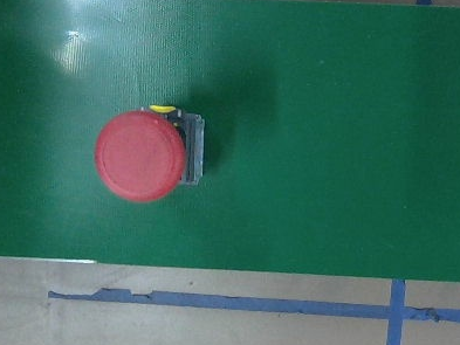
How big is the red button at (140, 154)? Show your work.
Physical size ≈ 3.9 cm
Opposite edges: (140, 111), (140, 201)
Apparent size = 201 − 111 = 90 px
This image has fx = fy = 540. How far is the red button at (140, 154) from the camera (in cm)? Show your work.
Distance = focal length × physical size / apparent size = 540 × 3.9 / 90 = 23.4 cm
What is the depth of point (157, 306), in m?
0.394
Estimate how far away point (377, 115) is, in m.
0.299
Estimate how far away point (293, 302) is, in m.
0.391
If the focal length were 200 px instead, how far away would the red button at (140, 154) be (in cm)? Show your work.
Distance = focal length × physical size / apparent size = 200 × 3.9 / 90 = 8.7 cm
